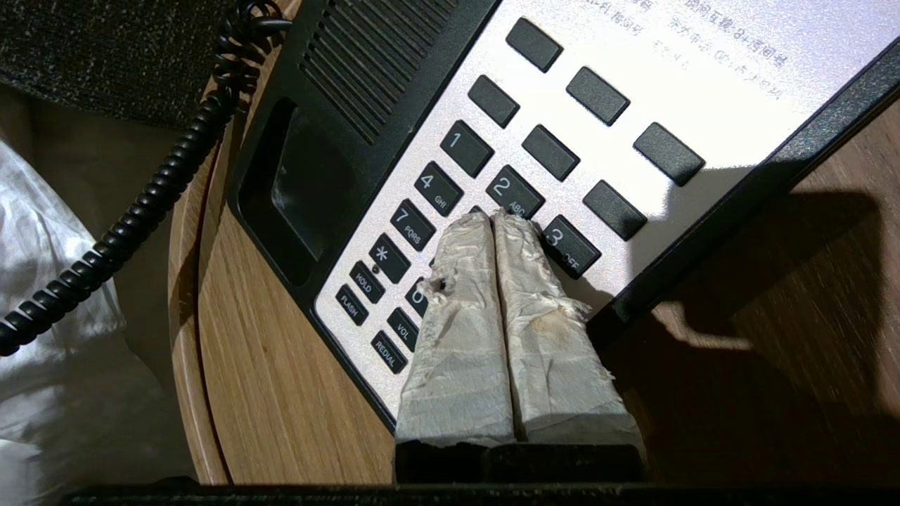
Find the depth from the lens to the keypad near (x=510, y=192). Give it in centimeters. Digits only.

12

